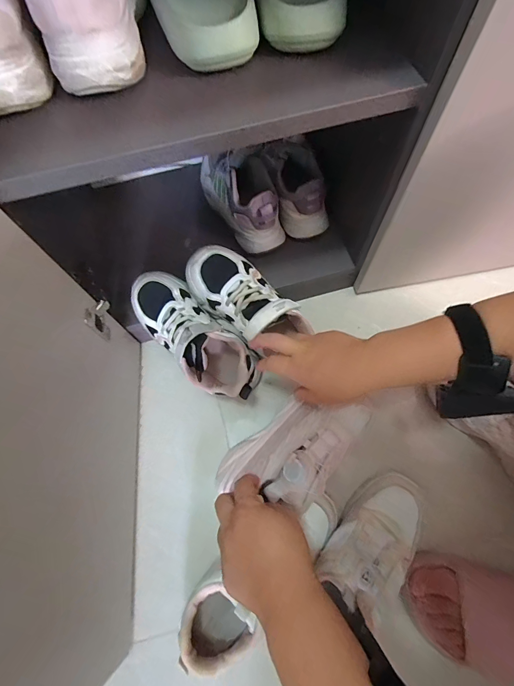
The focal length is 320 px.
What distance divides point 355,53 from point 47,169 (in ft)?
1.001

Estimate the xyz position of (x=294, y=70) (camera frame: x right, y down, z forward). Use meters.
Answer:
(0.036, -0.258, 0.303)

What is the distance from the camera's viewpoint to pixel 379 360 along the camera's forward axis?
12.51 inches

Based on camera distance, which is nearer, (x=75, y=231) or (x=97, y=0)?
(x=97, y=0)

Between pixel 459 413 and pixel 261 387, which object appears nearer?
pixel 459 413

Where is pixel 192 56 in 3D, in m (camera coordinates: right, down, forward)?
(-0.057, -0.252, 0.282)

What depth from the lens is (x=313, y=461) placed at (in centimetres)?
41.6

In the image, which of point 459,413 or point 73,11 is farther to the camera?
point 459,413

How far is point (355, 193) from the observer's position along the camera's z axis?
0.512 meters

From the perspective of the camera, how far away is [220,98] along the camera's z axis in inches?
11.46

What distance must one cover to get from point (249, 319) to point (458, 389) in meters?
0.253

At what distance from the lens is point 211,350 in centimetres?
50.7

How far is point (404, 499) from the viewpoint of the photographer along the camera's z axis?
41.6cm

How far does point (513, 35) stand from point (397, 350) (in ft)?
1.329

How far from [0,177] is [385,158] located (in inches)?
18.26

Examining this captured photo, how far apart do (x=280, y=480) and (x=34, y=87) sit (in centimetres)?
48.0

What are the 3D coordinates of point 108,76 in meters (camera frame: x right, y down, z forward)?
(-0.127, -0.226, 0.273)

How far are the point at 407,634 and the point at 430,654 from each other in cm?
2.9

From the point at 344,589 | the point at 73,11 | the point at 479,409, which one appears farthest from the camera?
the point at 344,589

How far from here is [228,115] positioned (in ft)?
0.932

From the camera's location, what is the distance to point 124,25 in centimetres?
27.3

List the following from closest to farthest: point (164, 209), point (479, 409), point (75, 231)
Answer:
point (479, 409), point (75, 231), point (164, 209)

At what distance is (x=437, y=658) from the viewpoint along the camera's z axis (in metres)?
0.391
